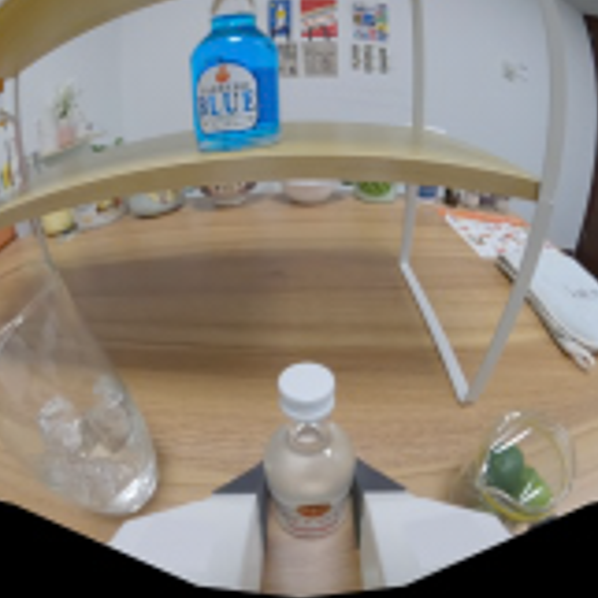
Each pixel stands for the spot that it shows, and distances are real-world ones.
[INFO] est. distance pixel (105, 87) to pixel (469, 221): 197.0 centimeters
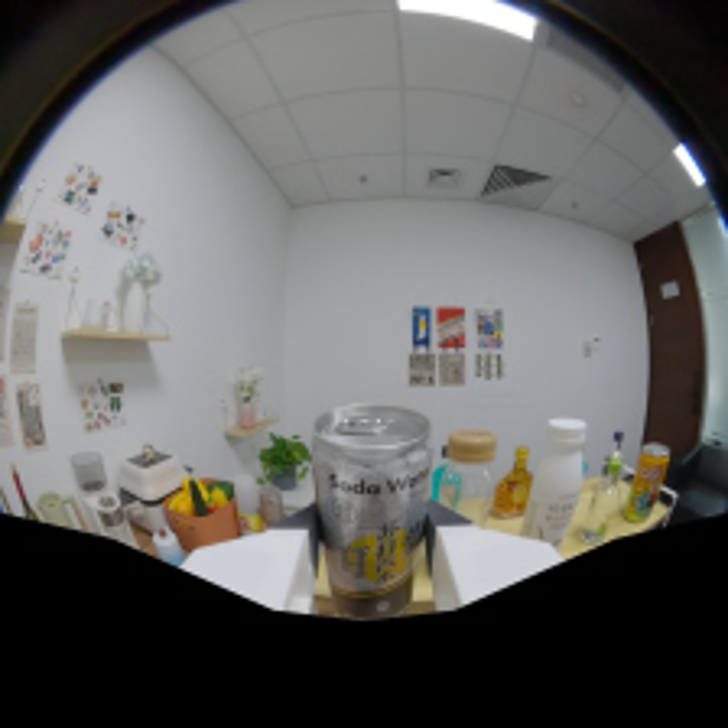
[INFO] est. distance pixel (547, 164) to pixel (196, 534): 251.8 centimeters
